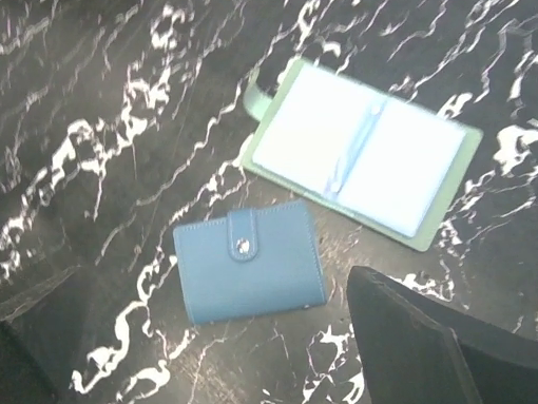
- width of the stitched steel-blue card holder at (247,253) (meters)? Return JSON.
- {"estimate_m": 0.103}
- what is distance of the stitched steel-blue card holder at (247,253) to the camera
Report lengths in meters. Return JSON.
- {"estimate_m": 0.339}
